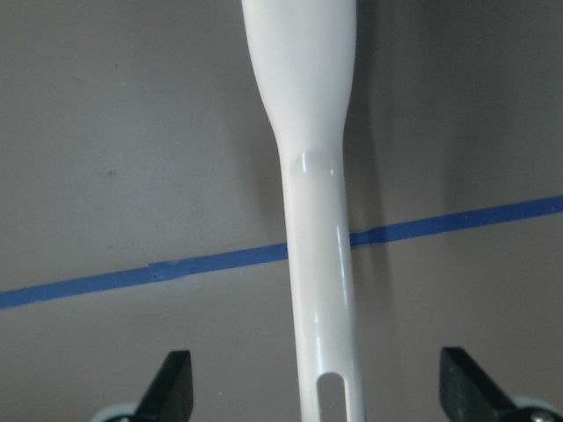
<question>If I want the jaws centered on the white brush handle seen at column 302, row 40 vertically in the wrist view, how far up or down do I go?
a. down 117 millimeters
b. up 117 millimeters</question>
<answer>b</answer>
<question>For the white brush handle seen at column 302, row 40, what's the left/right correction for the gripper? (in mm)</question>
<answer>left 6 millimeters</answer>
